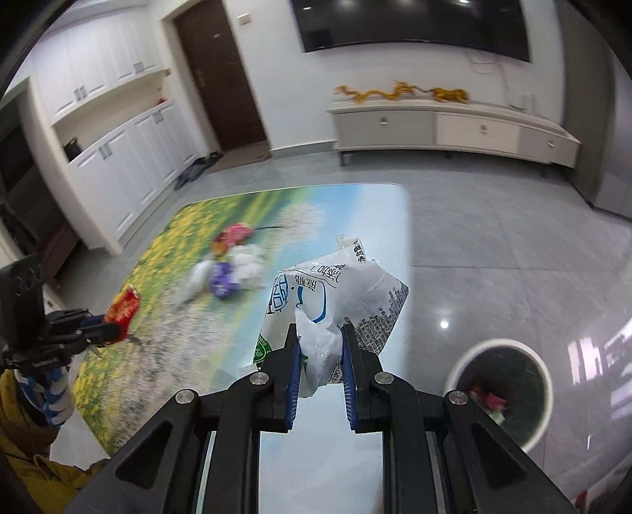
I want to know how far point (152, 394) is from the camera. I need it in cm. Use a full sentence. From the lens, point (152, 394) is about 24.0 cm away.
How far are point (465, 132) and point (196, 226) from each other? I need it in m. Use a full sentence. distance from point (465, 132) to point (196, 226) is roughly 1.518 m
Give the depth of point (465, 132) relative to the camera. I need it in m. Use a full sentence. Point (465, 132) sits 1.122 m from the camera.
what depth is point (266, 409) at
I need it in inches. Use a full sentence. Measured from the camera, point (266, 409) is 2.6 in away.
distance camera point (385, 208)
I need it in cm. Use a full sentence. Seen from the camera, point (385, 208) lies at a depth of 37.9 cm.
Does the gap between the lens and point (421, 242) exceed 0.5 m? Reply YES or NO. YES
